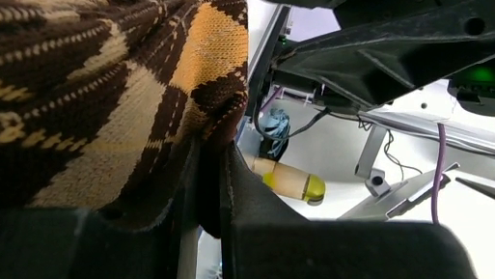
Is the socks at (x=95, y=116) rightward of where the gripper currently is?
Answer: No
